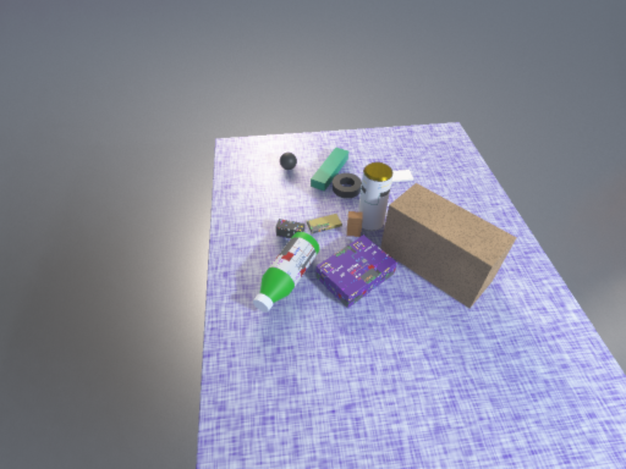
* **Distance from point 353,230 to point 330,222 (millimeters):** 53 mm
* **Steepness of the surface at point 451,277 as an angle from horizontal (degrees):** 90 deg
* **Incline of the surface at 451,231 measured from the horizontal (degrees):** 0 deg
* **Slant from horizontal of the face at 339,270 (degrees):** 0 deg
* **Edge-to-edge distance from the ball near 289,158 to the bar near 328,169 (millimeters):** 54 mm
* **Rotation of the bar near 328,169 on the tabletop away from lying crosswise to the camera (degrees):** 63 deg
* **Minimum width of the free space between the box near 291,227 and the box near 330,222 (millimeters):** 11 mm
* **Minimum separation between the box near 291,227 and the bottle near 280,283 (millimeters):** 19 mm
